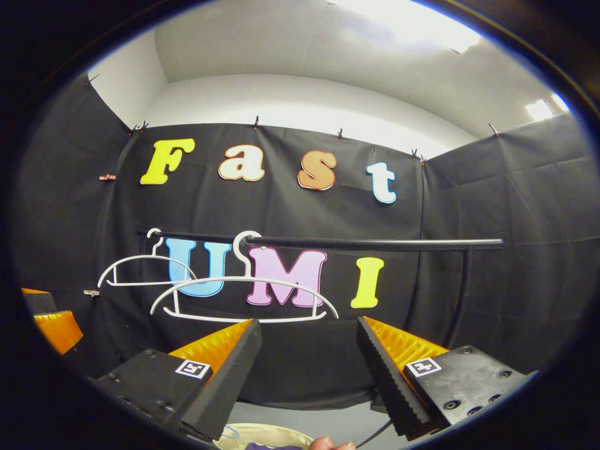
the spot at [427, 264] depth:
95.0 centimeters.
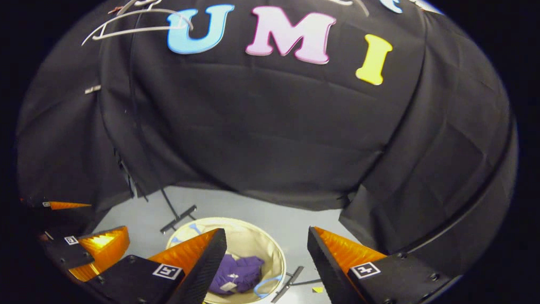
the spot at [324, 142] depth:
83.8 centimeters.
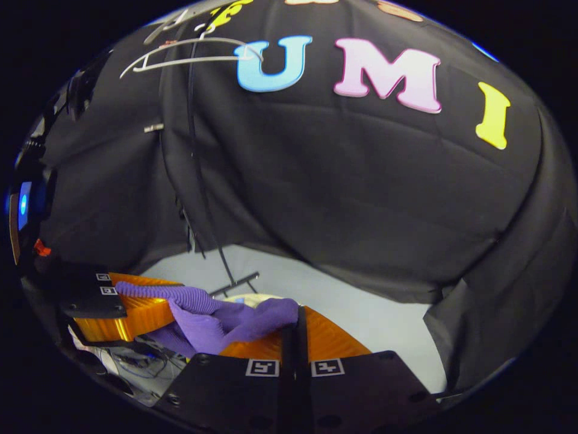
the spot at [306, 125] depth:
58.4 centimeters.
